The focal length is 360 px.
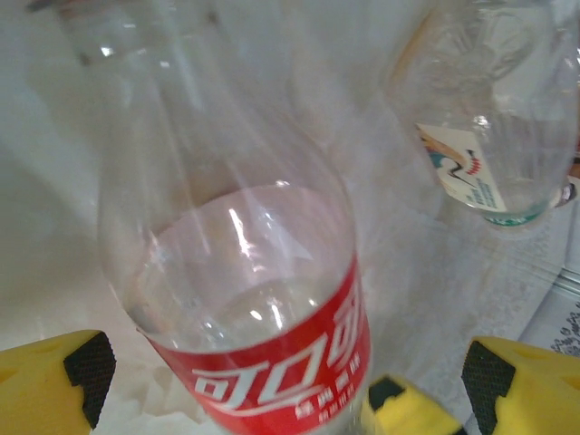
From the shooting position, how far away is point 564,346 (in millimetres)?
627

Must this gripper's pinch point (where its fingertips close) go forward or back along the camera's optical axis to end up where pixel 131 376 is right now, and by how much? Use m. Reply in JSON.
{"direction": "forward", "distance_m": 0.033}

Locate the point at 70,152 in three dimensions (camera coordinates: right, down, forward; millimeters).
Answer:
(-55, -17, 91)

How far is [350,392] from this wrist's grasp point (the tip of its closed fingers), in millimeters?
31

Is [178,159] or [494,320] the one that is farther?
[494,320]

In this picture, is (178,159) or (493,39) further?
(493,39)

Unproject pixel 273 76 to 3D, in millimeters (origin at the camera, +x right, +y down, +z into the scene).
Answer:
(-4, -49, 121)

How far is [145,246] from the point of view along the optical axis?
0.370ft

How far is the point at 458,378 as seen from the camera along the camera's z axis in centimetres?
43.1

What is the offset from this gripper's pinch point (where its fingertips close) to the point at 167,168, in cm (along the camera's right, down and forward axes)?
(-3.6, -5.0, 1.5)

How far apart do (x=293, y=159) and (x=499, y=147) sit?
0.305ft

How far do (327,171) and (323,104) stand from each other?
0.029 meters

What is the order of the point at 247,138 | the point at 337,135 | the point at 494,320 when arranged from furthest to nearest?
the point at 494,320
the point at 337,135
the point at 247,138

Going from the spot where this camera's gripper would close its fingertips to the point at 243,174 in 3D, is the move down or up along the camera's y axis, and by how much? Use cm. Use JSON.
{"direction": "up", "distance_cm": 5.1}

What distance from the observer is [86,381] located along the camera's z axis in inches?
3.29

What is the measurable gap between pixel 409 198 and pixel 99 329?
0.168 metres

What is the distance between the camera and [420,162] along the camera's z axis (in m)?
0.200

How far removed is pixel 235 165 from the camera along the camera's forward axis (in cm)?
12.4

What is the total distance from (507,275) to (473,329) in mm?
76

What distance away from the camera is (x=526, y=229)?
0.744ft

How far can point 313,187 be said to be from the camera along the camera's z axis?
0.499 ft

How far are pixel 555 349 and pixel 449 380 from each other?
37.0cm

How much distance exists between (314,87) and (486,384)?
0.356ft

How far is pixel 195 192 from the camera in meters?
0.118

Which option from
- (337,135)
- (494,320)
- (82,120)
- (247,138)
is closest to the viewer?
(82,120)

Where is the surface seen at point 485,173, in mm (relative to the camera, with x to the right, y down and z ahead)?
(94, -22, 165)

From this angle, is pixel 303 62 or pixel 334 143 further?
pixel 334 143
